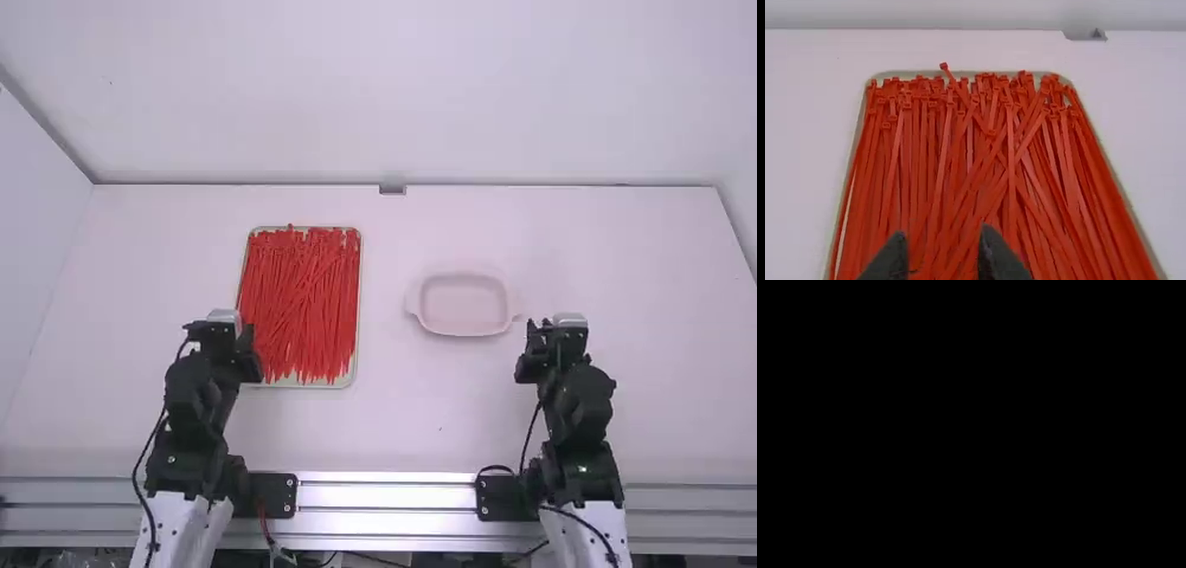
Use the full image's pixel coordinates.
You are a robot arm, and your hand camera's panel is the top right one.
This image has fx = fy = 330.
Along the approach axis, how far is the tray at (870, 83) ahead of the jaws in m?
0.323m.
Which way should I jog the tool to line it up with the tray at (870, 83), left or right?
Left.
